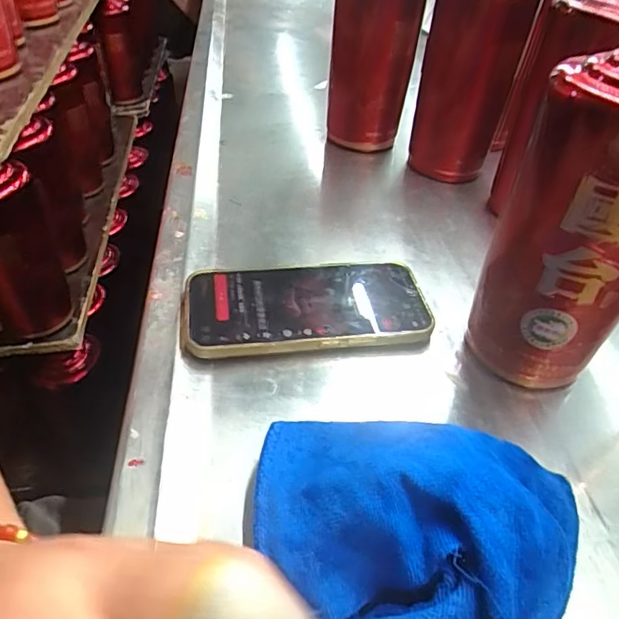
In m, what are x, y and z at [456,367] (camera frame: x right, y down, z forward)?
(0.092, 0.036, 0.329)

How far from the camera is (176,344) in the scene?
32.3 cm

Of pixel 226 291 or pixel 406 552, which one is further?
pixel 226 291

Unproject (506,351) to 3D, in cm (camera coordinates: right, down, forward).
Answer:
(11.6, 2.5, 31.0)

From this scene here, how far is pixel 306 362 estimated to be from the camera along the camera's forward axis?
1.067 feet

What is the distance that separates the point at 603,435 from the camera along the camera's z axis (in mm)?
296

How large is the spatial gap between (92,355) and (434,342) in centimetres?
39.9

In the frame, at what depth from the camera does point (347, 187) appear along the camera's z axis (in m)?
0.490

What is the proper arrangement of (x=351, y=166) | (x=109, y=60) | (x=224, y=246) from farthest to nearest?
1. (x=109, y=60)
2. (x=351, y=166)
3. (x=224, y=246)

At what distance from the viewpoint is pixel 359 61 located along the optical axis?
0.698 meters

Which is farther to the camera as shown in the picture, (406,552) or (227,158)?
(227,158)

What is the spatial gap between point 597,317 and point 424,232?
7.36 inches

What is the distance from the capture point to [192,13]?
1.210 meters

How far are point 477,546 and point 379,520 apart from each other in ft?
0.117

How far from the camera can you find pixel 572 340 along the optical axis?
0.926 feet

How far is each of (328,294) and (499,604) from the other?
0.216 metres

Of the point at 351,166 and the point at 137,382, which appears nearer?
the point at 137,382

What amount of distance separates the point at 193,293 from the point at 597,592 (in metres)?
0.274

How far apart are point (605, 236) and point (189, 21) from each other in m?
1.261

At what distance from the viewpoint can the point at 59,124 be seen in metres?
0.586

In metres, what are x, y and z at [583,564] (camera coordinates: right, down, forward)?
(0.125, 0.117, 0.241)

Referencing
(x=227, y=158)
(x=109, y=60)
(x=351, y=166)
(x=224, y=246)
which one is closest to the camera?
(x=224, y=246)

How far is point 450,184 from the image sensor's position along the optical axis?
0.492 m
